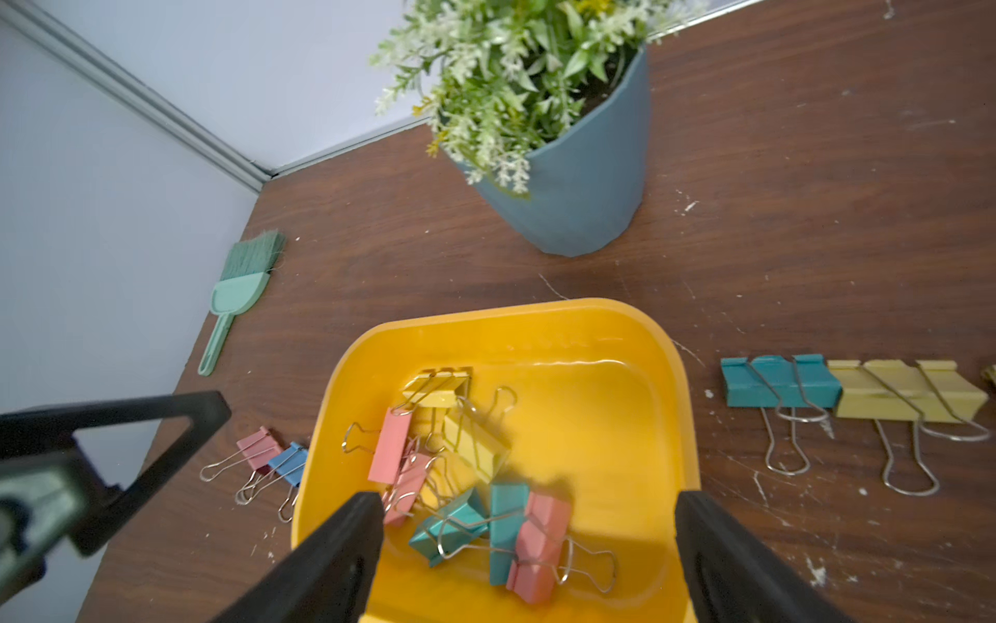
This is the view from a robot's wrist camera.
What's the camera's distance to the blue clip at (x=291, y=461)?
12.8 inches.

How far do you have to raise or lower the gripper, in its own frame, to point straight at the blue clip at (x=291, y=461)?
Down 6.8 inches.

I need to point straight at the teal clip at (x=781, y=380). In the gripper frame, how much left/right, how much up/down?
Right 5.8 inches; down 1.2 inches.

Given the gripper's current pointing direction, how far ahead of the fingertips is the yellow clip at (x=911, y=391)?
3.0 inches.

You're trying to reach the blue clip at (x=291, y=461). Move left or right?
Left.

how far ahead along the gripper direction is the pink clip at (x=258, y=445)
7.8 inches.

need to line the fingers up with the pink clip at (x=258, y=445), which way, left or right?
Left.

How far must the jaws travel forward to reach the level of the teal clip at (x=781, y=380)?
3.9 inches.

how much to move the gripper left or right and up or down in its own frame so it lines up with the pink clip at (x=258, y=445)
Left 10.4 inches; down 7.2 inches.

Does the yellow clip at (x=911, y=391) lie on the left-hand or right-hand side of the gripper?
Right.

